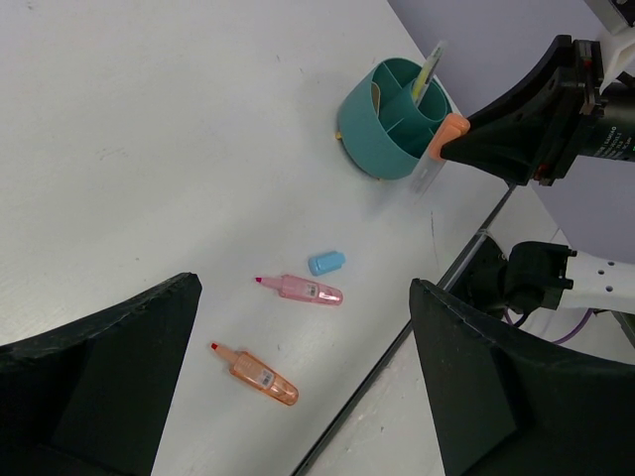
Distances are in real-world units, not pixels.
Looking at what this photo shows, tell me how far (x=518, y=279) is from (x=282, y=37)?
1.509 feet

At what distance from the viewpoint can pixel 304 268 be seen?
481 mm

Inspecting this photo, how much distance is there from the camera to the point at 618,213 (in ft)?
2.29

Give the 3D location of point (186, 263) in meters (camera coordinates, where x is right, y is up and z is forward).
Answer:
(-0.139, -0.023, 0.412)

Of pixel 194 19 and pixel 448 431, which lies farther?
pixel 194 19

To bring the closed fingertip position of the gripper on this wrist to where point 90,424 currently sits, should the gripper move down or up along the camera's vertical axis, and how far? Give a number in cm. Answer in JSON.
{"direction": "down", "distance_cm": 2.2}

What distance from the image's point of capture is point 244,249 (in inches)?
17.65

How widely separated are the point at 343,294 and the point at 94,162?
0.32 meters

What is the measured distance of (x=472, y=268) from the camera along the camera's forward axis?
0.61 metres

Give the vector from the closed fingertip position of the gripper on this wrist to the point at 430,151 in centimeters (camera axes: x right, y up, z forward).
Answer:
(11.4, 10.3, 22.4)

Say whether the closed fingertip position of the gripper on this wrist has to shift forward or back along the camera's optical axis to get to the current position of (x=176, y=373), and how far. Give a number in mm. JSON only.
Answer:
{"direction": "back", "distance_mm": 20}

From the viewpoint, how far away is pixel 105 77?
413mm

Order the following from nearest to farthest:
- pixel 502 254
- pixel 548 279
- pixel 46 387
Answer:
pixel 46 387 → pixel 548 279 → pixel 502 254

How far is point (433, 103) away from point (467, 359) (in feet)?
1.59

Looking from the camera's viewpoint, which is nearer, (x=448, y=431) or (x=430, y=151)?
(x=448, y=431)

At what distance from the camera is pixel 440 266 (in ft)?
1.97

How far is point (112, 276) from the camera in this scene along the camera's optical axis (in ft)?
1.23

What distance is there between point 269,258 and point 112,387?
0.37m

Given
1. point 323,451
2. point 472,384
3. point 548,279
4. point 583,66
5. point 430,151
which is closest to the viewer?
point 472,384

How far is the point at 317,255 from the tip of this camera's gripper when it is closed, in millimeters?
345

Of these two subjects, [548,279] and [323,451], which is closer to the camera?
[323,451]

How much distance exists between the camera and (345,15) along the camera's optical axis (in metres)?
0.62

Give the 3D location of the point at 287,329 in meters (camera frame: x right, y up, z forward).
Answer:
(-0.035, -0.102, 0.452)

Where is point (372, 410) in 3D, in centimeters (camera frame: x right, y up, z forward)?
(6.8, -20.9, 48.2)

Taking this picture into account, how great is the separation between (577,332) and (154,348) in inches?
33.37

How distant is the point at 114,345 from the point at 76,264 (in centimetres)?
32.5

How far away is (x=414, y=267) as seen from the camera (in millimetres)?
574
